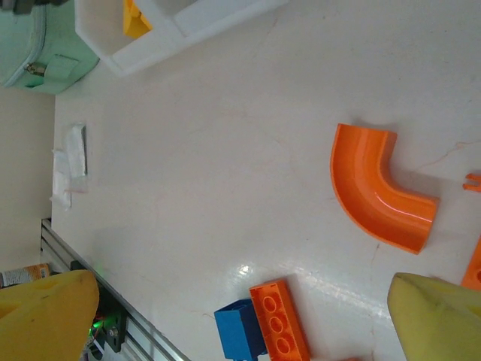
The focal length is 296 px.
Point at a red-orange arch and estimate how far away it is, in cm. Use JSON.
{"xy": [380, 192], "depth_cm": 17.7}
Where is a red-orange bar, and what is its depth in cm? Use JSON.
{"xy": [280, 321], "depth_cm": 22.9}
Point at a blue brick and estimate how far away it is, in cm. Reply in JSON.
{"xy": [239, 330], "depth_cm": 23.4}
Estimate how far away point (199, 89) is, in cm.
30.5
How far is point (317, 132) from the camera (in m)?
0.218
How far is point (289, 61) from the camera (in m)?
0.232
